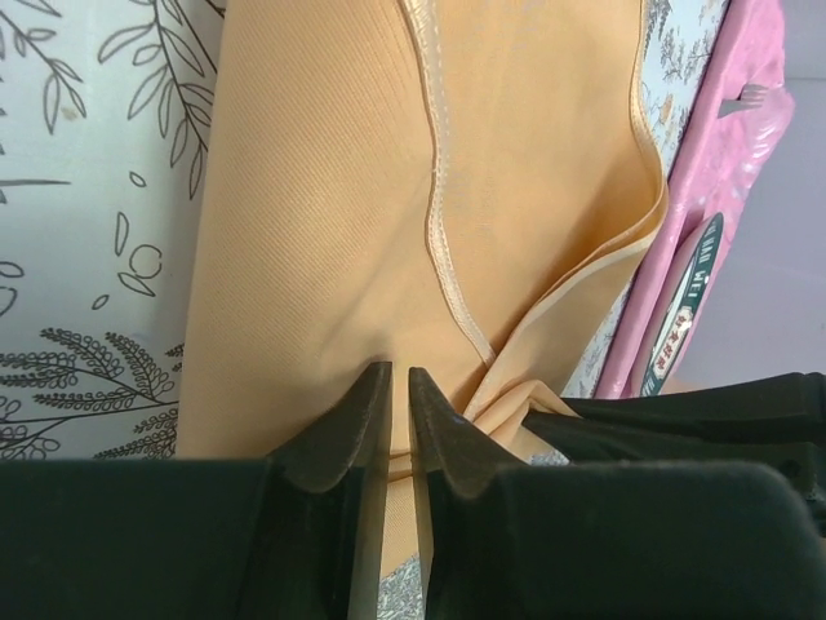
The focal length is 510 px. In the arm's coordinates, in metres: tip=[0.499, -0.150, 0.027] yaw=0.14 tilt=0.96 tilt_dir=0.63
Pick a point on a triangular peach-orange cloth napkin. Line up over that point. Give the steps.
Triangular peach-orange cloth napkin: at (436, 186)
Going straight down, the gripper lands at: (381, 368)
Gap right in the image ≈ 0.020 m
Gap up in the image ≈ 0.051 m
Image right, in the arm's axes = (cos(yaw), sin(yaw)) = (cos(0.14), sin(0.14)) = (0.990, 0.140)
Image up, in the arm's axes = (-sin(yaw), cos(yaw)) = (-0.140, 0.990)
Move = gap right · image right + gap up · image up = 0.020 · (0.990, 0.140) + 0.051 · (-0.140, 0.990) = (0.013, 0.053) m
Goal = tip + move = (0.499, -0.150) + (0.013, 0.053) = (0.512, -0.097) m
Length of the move = √(0.013² + 0.053²) = 0.055 m
Lined up already (within 0.02 m)? 0.055 ≥ 0.02, so no
